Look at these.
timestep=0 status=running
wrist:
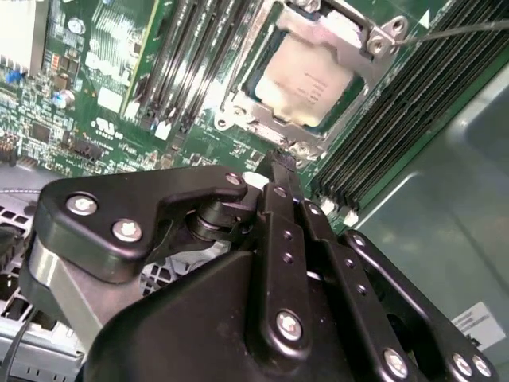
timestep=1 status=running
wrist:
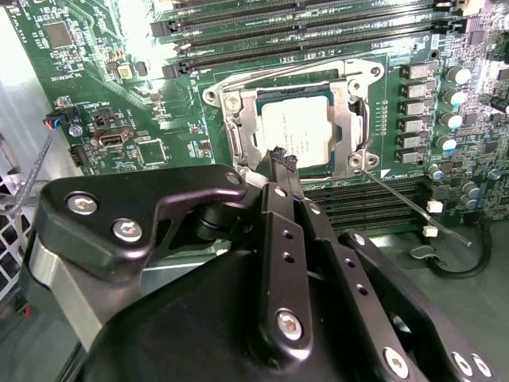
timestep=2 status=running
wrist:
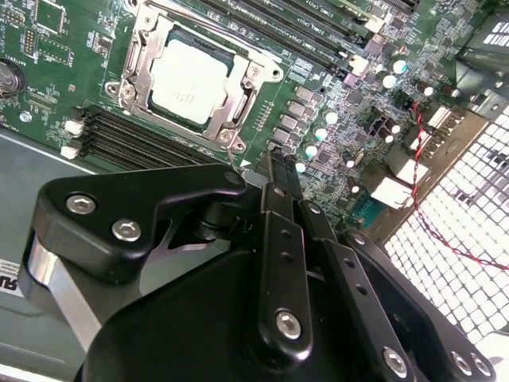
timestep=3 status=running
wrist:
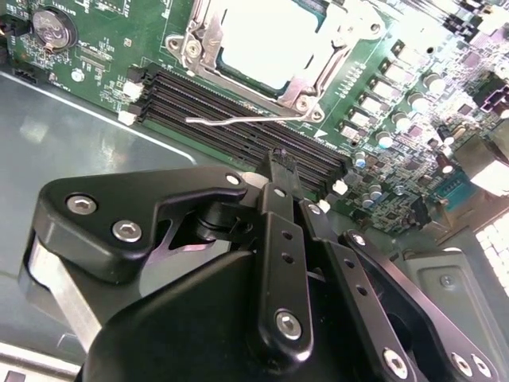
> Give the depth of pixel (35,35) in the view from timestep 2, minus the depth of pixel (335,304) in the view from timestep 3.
11.4 cm
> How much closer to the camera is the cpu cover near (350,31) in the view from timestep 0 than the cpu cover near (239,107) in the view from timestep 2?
5.4 cm
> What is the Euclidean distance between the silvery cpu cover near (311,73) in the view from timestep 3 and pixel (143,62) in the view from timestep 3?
approximately 10.1 cm
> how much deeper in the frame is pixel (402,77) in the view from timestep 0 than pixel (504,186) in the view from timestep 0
approximately 2.8 cm
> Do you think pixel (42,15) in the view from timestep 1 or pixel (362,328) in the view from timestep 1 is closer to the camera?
pixel (362,328) in the view from timestep 1
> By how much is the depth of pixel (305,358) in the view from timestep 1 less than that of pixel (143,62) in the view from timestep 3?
12.8 cm
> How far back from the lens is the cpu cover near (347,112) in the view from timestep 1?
approximately 17.1 cm
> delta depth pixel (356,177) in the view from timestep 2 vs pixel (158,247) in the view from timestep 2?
approximately 14.0 cm
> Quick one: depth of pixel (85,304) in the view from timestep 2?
approximately 6.5 cm
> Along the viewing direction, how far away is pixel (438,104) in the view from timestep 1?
approximately 18.4 cm
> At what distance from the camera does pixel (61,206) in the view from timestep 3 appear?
approximately 6.9 cm
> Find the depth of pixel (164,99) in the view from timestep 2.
approximately 20.4 cm
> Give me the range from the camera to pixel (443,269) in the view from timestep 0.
approximately 15.3 cm
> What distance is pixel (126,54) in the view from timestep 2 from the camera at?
approximately 19.4 cm
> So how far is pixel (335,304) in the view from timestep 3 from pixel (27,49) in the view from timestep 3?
approximately 22.8 cm
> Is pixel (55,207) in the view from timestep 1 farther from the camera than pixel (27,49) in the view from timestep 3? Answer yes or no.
no
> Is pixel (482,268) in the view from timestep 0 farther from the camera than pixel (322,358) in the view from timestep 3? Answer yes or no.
yes
